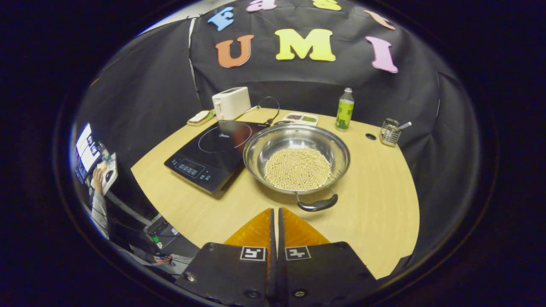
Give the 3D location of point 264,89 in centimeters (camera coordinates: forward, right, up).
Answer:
(80.4, -6.7, 51.2)

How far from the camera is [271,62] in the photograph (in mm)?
657

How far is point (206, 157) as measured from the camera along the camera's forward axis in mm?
382

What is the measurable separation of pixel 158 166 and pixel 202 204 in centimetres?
34.9

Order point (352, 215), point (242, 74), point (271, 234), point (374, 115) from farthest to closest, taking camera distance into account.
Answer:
point (242, 74) → point (374, 115) → point (352, 215) → point (271, 234)

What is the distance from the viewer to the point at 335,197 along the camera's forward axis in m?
0.225

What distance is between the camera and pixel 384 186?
295 mm

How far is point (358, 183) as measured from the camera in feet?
1.057

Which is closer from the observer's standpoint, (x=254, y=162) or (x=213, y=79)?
(x=254, y=162)

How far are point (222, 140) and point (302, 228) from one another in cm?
43.0

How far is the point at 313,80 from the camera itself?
66.7 centimetres

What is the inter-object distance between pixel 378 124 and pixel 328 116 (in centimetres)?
37.0

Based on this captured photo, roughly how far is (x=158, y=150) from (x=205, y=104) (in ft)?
2.212

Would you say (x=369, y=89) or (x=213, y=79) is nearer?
(x=369, y=89)

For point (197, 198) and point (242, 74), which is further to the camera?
point (242, 74)

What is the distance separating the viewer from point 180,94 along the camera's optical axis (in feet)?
2.531

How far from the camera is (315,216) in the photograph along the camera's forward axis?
0.268 metres

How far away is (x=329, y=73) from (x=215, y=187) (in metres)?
0.833

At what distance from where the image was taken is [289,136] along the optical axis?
0.452 metres

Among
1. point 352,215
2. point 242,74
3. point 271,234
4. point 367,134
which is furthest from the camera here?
point 242,74

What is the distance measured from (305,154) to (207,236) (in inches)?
15.32

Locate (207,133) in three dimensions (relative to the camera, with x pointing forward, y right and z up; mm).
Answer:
(496, -267, 110)

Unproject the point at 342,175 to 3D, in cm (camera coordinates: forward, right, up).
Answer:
(25.2, 13.9, -4.2)
